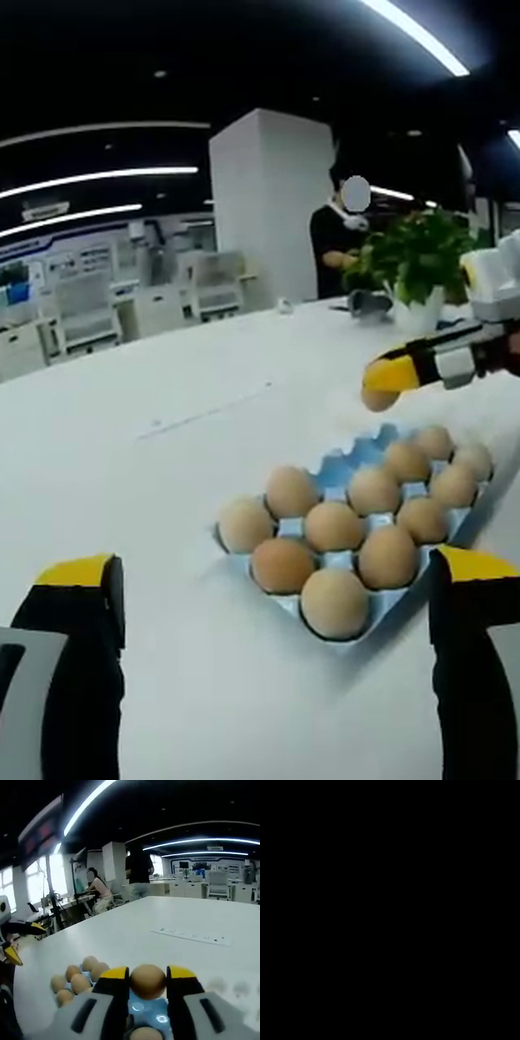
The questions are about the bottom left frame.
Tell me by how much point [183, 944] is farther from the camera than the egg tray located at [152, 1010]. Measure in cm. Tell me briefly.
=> Estimated 17.9 cm.
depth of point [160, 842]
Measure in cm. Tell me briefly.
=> It's roughly 440.2 cm from the lens.
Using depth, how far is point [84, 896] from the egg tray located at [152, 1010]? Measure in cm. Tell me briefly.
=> Close to 222.3 cm.
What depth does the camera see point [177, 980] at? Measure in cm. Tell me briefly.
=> I'd estimate 6.8 cm.
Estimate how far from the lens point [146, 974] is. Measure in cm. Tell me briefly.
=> The depth is 8.9 cm.
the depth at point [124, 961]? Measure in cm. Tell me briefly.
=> Looks like 27.8 cm.
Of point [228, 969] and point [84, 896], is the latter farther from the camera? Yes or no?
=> yes
